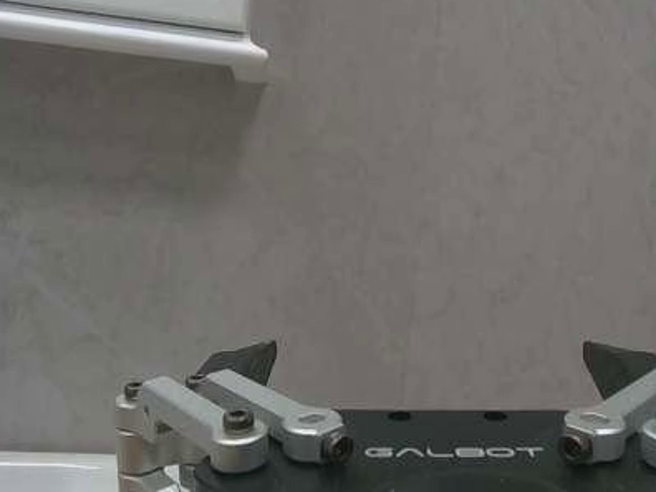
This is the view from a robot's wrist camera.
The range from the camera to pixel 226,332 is 25.4 inches.
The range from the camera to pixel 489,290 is 25.9 inches.
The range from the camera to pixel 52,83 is 23.7 inches.
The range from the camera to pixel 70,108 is 23.8 inches.
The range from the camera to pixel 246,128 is 24.4 inches.
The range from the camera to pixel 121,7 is 19.4 inches.
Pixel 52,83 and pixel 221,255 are 8.6 inches apart.
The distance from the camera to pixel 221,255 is 24.9 inches.
